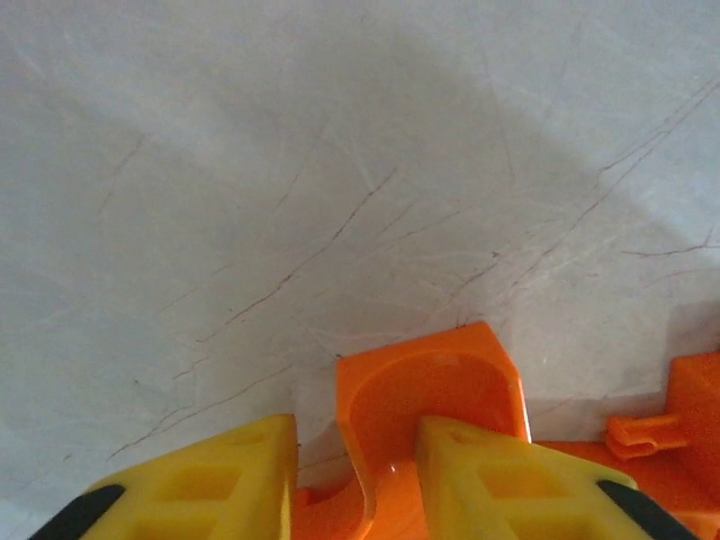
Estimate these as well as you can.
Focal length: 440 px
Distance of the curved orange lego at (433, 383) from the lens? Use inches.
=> about 3.3 in
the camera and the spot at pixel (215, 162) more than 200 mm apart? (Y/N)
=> N
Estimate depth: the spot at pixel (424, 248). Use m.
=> about 0.083 m
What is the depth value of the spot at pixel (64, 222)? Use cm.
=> about 8.0 cm
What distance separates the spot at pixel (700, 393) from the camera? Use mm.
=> about 88 mm
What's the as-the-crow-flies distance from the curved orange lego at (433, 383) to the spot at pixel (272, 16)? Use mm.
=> about 69 mm
